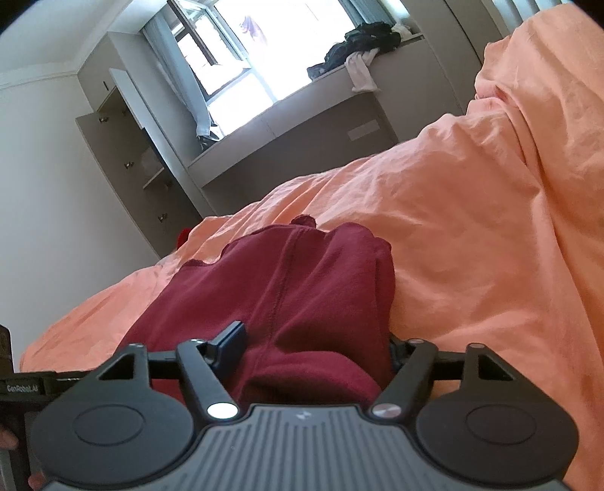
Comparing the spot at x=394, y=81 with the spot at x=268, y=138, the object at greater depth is the spot at x=268, y=138.
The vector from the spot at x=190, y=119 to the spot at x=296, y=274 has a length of 2.5m.
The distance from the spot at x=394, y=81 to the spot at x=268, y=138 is 0.9m.
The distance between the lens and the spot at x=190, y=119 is 2.0m.
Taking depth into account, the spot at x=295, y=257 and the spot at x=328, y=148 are 2.2m apart.
